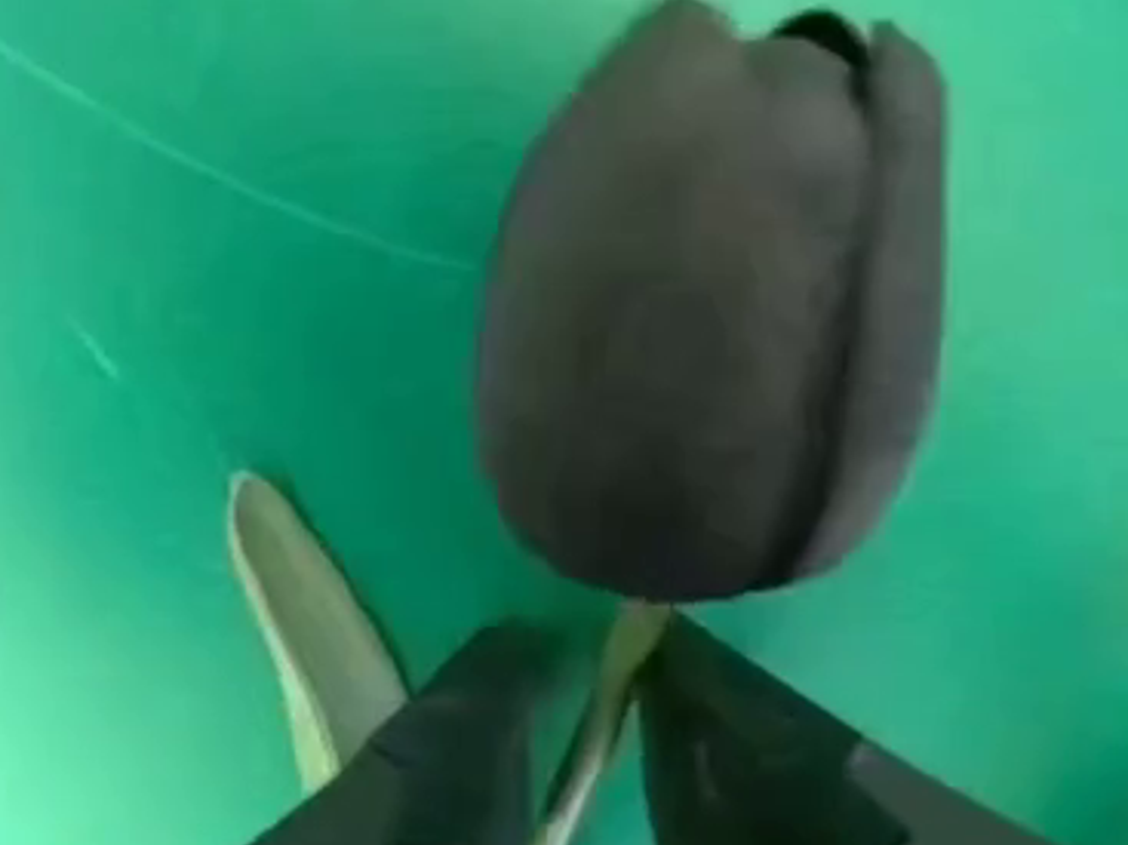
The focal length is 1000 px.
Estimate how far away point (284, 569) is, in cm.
9.4
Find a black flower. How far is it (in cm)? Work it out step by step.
Position in the image: (714, 302)
Edges: (674, 600), (754, 37)
Span in pixels = sqrt((754 - 674)^2 + (600 - 37)^2) = 569 px
Real span ≈ 4.4 cm
Distance from the camera = focal length * real span / span in pixels = 1000 * 4.4 / 569 = 7.7 cm
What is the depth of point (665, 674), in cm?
9.4
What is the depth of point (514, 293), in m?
0.08
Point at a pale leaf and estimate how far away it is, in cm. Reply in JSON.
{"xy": [308, 616], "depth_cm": 9.3}
